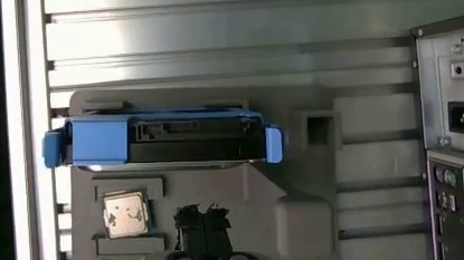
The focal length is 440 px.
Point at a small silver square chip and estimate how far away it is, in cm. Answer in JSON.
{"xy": [125, 213], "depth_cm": 34.3}
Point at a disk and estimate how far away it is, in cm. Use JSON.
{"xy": [162, 137], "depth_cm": 21.3}
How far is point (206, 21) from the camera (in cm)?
37.0
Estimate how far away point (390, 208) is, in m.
0.366
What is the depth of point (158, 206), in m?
0.356
